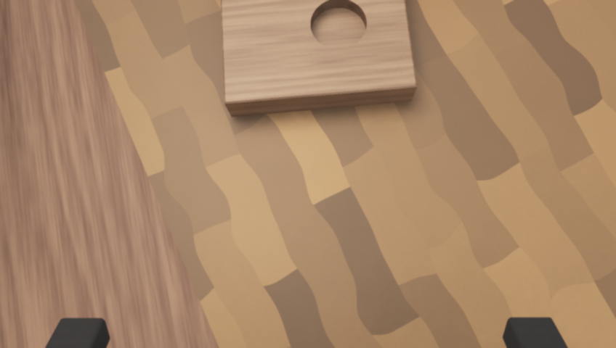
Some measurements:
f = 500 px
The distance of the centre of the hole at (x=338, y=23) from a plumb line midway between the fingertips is 0.100 metres.
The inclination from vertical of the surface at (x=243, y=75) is 90°.
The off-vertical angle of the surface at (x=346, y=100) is 0°.
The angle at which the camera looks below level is 76°.
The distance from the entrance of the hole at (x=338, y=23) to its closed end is 0.006 metres.
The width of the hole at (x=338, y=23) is 0.020 metres.
